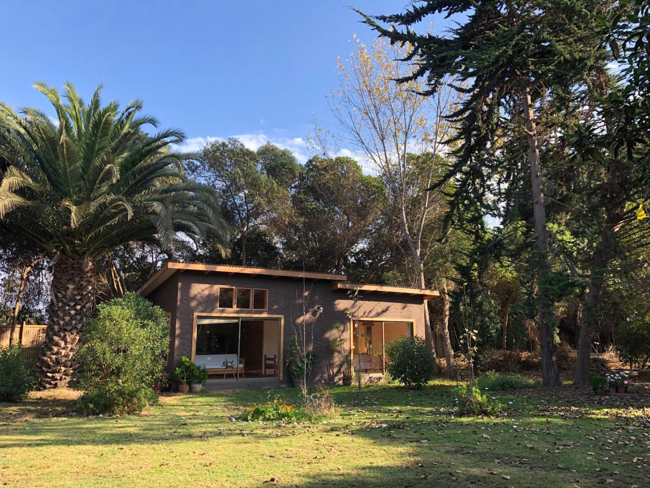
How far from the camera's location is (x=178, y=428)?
7.68 metres

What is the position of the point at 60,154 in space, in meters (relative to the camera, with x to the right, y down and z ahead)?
(-7.16, -2.41, 11.88)

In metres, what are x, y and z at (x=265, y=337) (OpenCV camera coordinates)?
(-2.11, 3.29, 15.45)

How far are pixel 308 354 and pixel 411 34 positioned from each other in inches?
428

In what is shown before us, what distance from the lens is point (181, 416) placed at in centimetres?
908

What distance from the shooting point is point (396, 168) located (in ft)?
69.0

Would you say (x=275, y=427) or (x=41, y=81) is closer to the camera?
(x=275, y=427)

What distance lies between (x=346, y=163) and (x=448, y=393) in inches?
642

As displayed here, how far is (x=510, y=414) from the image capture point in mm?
8945

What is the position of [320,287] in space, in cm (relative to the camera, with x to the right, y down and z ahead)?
(-17, 159, 1625)

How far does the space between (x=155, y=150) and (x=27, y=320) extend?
15.7m

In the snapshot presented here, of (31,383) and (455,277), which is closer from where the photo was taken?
(31,383)

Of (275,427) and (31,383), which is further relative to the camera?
(31,383)

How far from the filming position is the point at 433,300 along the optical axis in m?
23.2

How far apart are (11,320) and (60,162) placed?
13927 mm

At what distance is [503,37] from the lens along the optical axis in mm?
11094

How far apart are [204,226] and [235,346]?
4.24 meters

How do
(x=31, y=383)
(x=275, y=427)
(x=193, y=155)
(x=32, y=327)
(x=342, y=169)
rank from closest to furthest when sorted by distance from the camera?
(x=275, y=427), (x=31, y=383), (x=193, y=155), (x=32, y=327), (x=342, y=169)

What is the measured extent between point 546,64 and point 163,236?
1153 cm

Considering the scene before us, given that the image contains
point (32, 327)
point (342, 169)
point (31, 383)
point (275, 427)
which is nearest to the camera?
point (275, 427)

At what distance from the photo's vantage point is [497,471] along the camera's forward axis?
493 cm

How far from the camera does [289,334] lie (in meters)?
15.5

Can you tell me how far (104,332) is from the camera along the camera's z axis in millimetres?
9375
